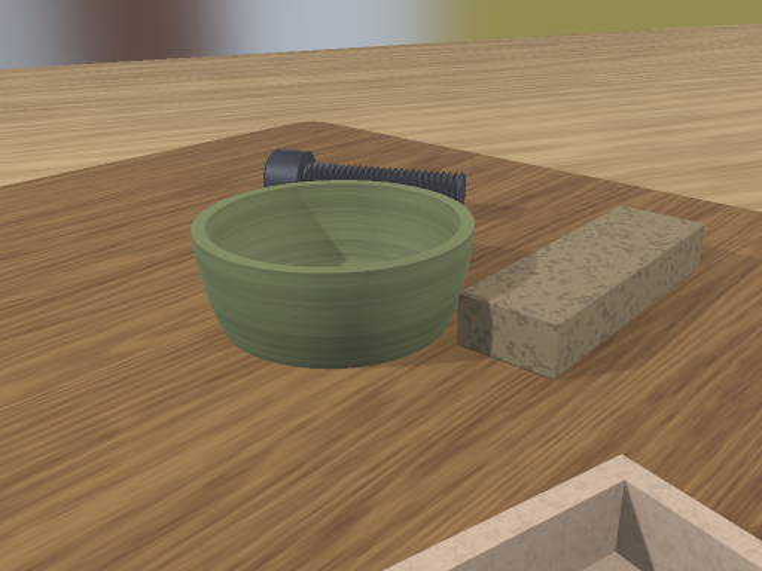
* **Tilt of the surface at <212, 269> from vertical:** 5 degrees
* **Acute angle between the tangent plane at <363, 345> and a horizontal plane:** 73 degrees
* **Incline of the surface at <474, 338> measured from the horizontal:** 90 degrees
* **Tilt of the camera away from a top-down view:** 67 degrees
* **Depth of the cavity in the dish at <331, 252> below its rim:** 2.6 cm
